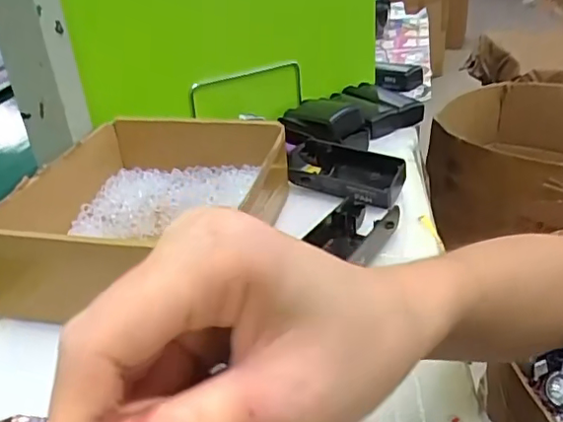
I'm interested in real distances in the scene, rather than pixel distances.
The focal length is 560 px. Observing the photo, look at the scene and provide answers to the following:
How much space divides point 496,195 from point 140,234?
0.832 meters

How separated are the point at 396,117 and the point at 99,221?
1.102ft

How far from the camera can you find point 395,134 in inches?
24.38

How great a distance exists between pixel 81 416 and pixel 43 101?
40.8cm

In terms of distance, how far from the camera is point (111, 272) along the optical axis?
34.8 centimetres

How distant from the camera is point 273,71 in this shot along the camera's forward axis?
2.035 ft

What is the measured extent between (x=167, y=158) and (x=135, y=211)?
81 mm

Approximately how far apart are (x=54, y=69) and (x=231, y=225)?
387mm

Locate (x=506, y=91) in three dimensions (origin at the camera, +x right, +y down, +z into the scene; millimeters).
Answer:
(538, -287, 1322)

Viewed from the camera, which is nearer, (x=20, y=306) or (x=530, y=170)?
(x=20, y=306)

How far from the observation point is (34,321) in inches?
15.24

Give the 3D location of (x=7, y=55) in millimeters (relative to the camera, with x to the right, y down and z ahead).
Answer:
(-222, -126, 457)

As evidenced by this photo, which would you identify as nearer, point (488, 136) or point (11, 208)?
point (11, 208)

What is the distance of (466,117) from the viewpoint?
1279 mm

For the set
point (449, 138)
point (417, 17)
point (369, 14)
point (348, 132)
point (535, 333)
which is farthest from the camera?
point (449, 138)

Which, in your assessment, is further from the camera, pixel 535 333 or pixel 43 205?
pixel 43 205

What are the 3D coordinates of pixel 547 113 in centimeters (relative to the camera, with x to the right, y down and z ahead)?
(63.8, -23.3, 132.3)

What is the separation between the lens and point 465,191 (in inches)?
44.41

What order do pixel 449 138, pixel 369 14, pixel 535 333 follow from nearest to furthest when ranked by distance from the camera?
pixel 535 333
pixel 369 14
pixel 449 138

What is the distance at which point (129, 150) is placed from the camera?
556 mm

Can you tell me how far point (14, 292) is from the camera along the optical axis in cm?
37.5

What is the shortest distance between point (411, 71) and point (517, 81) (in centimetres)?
76.3

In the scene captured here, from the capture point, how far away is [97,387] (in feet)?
0.381
